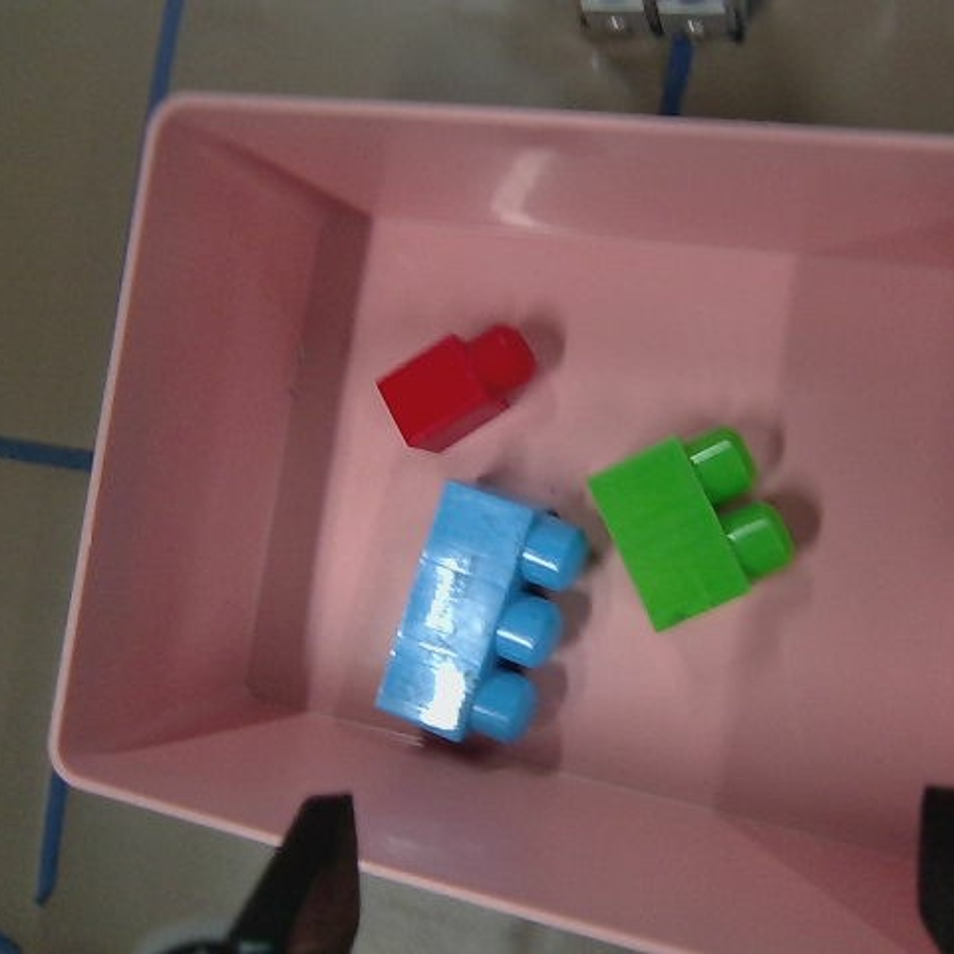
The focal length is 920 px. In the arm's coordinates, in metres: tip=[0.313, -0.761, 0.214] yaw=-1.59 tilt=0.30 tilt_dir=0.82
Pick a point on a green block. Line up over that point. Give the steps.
Green block: at (690, 555)
Spot straight below the gripper: (720, 667)
Gap right in the image ~ -0.007 m
Gap up in the image ~ 0.044 m
Image right, in the arm's axes = (cos(yaw), sin(yaw)) = (cos(-1.59), sin(-1.59)) = (-0.019, -1.000)
Image up, in the arm's axes = (-sin(yaw), cos(yaw)) = (1.000, -0.019)
Move = gap right * image right + gap up * image up = -0.007 * (-0.019, -1.000) + 0.044 * (1.000, -0.019) = (0.044, 0.006) m
Target = tip + move = (0.313, -0.761) + (0.044, 0.006) = (0.357, -0.755) m
Distance to move = sqrt(0.044**2 + 0.006**2) = 0.044 m
Lined up to begin with (within 0.02 m)? 0.044 >= 0.02, so no
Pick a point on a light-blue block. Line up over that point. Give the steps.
Light-blue block: at (474, 617)
Spot straight below the gripper: (720, 667)
Gap right in the image ~ -0.089 m
Gap up in the image ~ 0.022 m
Image right, in the arm's axes = (cos(yaw), sin(yaw)) = (cos(-1.59), sin(-1.59)) = (-0.019, -1.000)
Image up, in the arm's axes = (-sin(yaw), cos(yaw)) = (1.000, -0.019)
Move = gap right * image right + gap up * image up = -0.089 * (-0.019, -1.000) + 0.022 * (1.000, -0.019) = (0.024, 0.089) m
Target = tip + move = (0.313, -0.761) + (0.024, 0.089) = (0.337, -0.672) m
Distance to move = sqrt(0.024**2 + 0.089**2) = 0.092 m
Lined up to begin with (within 0.02 m)? 0.092 >= 0.02, so no
